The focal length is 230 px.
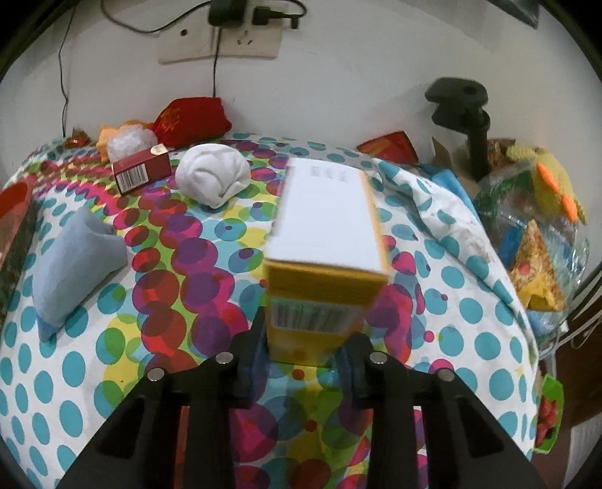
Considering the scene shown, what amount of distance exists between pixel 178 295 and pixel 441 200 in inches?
9.20

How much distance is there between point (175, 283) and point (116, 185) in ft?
0.531

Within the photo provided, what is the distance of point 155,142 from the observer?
7.98 inches

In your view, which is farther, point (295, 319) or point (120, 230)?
point (120, 230)

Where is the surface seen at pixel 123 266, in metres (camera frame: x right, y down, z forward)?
(-0.128, 0.011, 0.127)

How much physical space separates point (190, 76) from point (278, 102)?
0.439 ft

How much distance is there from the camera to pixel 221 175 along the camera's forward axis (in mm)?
156

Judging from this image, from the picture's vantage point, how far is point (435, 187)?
7.61 inches

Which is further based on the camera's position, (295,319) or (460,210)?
(460,210)

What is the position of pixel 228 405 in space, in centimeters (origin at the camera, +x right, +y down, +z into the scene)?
(-2.4, 5.1, 6.0)

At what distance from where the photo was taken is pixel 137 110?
0.782 feet

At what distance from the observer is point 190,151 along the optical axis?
0.152 metres

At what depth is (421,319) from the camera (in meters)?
0.138

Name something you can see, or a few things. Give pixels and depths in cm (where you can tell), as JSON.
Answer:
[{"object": "rolled white sock", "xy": [213, 179], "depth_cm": 15.1}, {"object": "yellow box", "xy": [326, 260], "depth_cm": 4.6}, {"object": "clear plastic bag", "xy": [569, 249]}, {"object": "dotted cloth", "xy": [75, 376]}, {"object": "light blue sock", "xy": [73, 260]}, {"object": "yellow knitted toy", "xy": [546, 177]}]

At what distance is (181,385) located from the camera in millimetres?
62

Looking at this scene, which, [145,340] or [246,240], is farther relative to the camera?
[246,240]

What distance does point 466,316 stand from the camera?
0.143m

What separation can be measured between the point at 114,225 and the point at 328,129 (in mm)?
282
